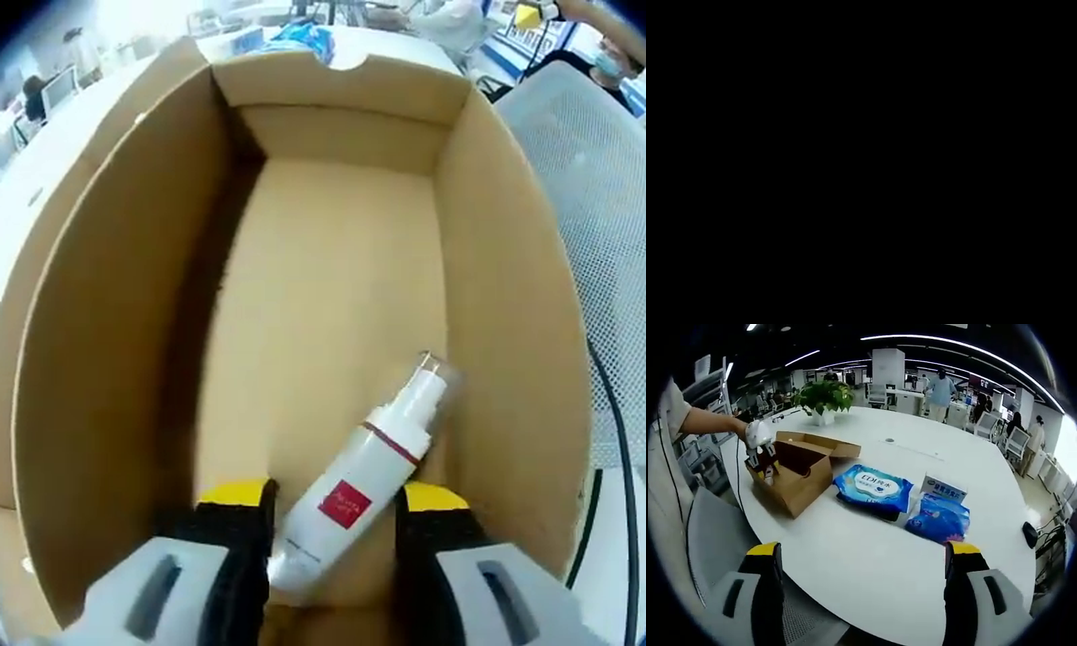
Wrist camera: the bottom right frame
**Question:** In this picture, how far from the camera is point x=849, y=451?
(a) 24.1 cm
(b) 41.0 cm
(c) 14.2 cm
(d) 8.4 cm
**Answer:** (b) 41.0 cm

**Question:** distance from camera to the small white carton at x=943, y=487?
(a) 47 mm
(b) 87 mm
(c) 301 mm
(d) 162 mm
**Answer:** (c) 301 mm

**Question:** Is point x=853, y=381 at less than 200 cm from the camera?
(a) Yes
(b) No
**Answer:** (b) No

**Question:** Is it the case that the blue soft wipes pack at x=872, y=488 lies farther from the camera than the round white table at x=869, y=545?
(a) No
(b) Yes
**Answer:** (b) Yes

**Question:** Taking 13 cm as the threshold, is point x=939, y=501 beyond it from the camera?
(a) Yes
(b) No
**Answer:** (a) Yes

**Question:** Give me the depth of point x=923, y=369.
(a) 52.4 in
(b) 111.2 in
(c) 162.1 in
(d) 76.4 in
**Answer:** (c) 162.1 in

